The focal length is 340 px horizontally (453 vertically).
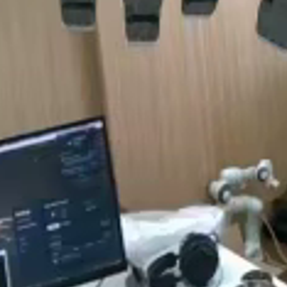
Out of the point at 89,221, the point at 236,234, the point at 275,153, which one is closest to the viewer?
the point at 89,221

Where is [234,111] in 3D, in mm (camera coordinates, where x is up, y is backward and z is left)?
(213, -3022, -798)

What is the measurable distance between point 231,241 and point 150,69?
1117 mm

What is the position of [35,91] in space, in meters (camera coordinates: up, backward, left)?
(0.290, -2.463, 0.806)

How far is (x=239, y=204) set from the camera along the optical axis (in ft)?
8.756

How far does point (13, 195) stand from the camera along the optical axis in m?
0.861

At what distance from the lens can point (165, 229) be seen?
103.9 centimetres

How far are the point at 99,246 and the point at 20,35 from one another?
1882mm

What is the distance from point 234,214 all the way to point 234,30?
3.961 feet

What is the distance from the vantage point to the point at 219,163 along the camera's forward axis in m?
2.967

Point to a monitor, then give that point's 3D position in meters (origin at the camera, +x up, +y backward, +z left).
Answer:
(18, 221), at (-0.154, -0.858, 0.326)

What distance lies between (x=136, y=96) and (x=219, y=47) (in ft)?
2.865

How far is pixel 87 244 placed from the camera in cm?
89.1

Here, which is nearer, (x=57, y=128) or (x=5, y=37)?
(x=57, y=128)

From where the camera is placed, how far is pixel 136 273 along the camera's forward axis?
100.9cm

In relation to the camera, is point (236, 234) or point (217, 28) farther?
point (217, 28)

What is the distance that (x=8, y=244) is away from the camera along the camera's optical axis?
33.44 inches

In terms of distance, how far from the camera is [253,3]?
3073mm
